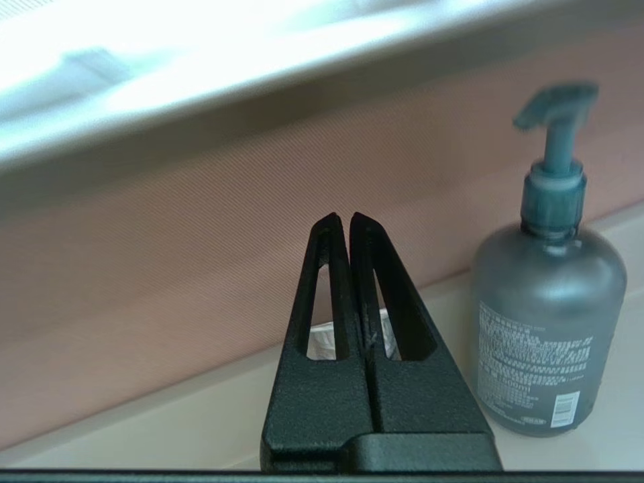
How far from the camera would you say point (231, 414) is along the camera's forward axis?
283mm

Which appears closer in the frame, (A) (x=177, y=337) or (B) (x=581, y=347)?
(B) (x=581, y=347)

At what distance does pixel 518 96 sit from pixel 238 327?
0.21 metres

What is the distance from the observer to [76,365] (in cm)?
24.7

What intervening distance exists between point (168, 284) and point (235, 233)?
0.158 ft

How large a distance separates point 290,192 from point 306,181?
1.0 centimetres

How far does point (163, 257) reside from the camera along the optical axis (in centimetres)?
23.0

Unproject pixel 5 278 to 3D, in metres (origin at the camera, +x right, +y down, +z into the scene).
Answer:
(-0.157, 0.018, 0.206)

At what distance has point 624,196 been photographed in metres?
0.31

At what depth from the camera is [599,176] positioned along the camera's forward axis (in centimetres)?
29.6

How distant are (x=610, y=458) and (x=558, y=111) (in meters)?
0.20

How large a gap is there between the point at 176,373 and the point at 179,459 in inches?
2.55

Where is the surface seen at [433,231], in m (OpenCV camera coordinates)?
(0.069, -0.006, 0.276)

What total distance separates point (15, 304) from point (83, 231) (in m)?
0.06

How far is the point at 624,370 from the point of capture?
0.937 feet

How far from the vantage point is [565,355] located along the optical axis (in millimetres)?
212

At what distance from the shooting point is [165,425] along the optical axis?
0.27 meters

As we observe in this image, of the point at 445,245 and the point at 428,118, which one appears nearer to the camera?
the point at 428,118

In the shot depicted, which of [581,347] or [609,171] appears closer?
[581,347]

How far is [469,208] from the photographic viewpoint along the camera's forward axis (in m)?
0.28

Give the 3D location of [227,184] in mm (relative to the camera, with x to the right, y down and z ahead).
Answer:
(-48, -29, 219)
